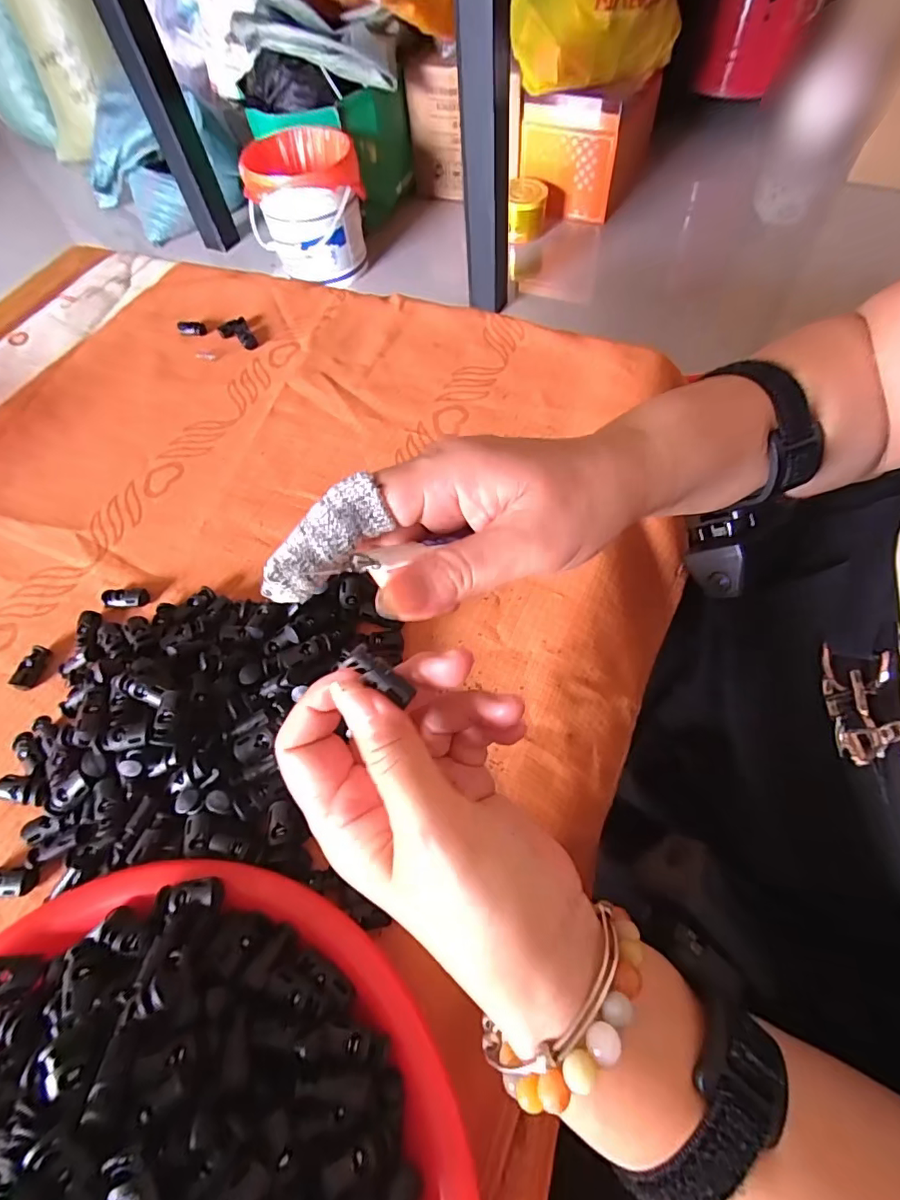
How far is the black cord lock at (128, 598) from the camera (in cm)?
34.7
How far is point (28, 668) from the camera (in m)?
0.321
